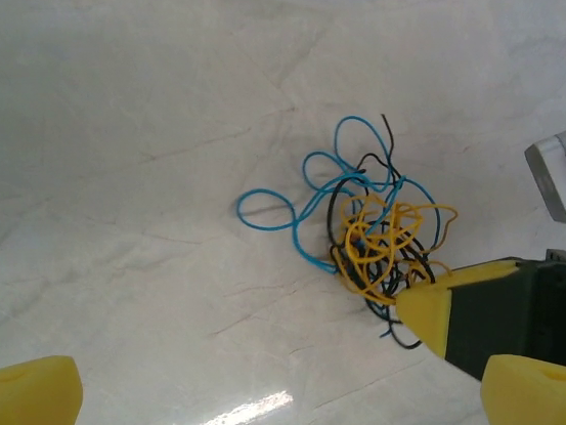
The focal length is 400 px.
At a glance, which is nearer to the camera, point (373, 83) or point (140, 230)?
point (140, 230)

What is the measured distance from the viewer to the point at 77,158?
19.0 cm

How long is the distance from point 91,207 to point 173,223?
1.59 inches

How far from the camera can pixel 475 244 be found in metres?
0.338

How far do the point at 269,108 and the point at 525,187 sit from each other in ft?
0.918

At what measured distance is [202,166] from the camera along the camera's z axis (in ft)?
0.729

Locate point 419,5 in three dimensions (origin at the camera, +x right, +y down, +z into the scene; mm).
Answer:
(111, -169, 334)

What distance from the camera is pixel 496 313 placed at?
0.592 ft

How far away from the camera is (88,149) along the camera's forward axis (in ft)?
0.634

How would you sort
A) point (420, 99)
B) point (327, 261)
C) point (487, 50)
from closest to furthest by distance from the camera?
point (327, 261) → point (420, 99) → point (487, 50)

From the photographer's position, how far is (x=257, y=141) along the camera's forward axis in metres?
0.242

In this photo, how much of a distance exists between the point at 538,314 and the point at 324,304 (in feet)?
0.385

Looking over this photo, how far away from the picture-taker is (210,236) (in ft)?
0.722

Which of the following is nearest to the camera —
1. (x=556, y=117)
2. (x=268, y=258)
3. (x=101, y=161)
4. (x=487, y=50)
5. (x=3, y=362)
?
(x=3, y=362)

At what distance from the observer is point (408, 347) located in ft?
0.928

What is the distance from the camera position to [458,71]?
1.154 feet

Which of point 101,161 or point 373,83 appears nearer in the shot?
point 101,161

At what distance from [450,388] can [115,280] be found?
259 mm

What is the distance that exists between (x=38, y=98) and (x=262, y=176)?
120 millimetres

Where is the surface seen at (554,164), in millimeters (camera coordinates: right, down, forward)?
(121, -21, 180)

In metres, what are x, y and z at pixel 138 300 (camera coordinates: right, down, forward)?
(-0.072, 0.044, 0.197)

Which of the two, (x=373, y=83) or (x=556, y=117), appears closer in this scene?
(x=373, y=83)

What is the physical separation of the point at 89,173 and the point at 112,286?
5.5 centimetres
